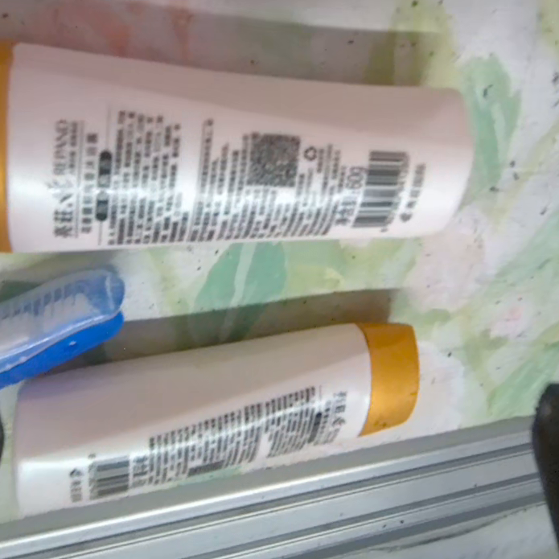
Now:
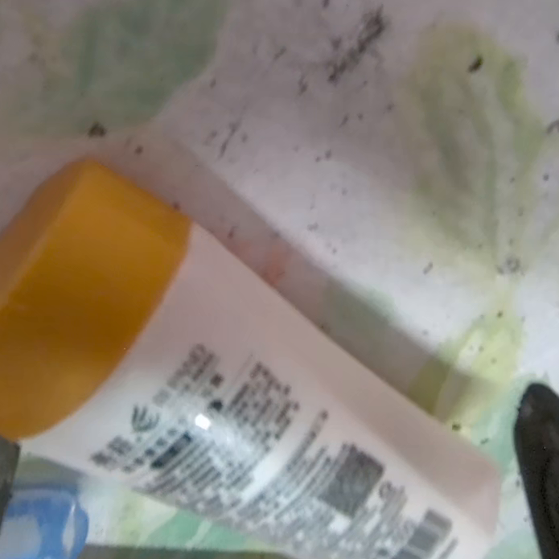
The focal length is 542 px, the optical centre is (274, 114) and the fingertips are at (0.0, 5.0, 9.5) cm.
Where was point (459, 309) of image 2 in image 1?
[371, 8]
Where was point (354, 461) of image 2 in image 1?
[262, 143]
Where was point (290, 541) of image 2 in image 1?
[258, 226]
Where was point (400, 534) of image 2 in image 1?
[354, 180]
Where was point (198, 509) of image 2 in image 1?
[165, 236]
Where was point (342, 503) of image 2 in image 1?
[274, 178]
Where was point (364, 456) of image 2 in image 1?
[271, 136]
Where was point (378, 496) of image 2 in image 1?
[307, 160]
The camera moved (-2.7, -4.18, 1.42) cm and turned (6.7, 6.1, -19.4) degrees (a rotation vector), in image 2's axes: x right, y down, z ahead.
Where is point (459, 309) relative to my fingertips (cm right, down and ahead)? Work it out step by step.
Match in image 1: (371, 8)
Lens distortion: small, but non-square pixels can throw off triangulation
Depth ≈ 11.9 cm
Right of the camera ≈ 4.1 cm
Down from the camera ≈ 4.0 cm
Offset = (right, down, depth) − fingertips = (4.1, 4.0, 11.9) − (0.0, 5.0, 9.5) = (4.1, -1.0, 2.4) cm
Would closing now pinch that exact spot? no
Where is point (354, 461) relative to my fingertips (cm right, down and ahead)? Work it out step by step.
Match in image 1: (262, 143)
Lens distortion: small
Corrected for the turn = (262, 143) rotated by (-6.7, -6.1, 19.4) degrees = (184, 191)
Parallax in y = 191 − 461 = -270 px
Pixels from centre = 191 − 114 = 77 px
Depth = (focal length × move down − pixels from centre × move ahead) ÷ parallax = (542 × (-4.18) − 77 × 1.42) ÷ (-270) = (-2265.56 − 109.34) ÷ (-270) = -2374.9 ÷ (-270) = 8.8 cm
Right of the camera ≈ 1.3 cm
Down from the camera ≈ 5.3 cm
Offset = (right, down, depth) − fingertips = (1.3, 5.3, 8.8) − (0.0, 5.0, 9.5) = (1.3, 0.3, -0.7) cm
Would closing now pinch that exact spot? yes
